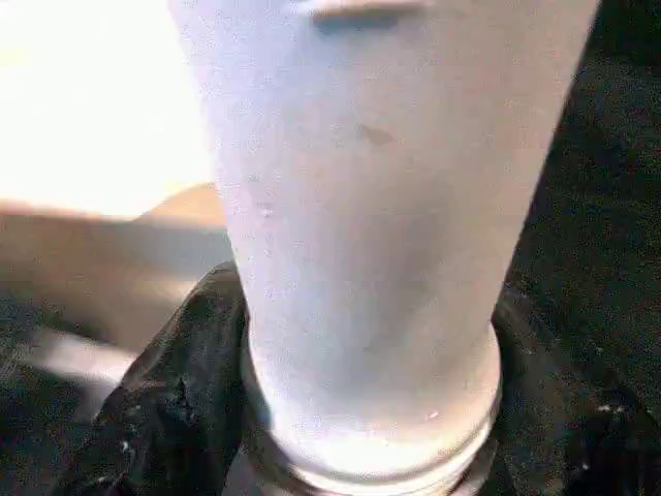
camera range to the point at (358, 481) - 7.2 centimetres
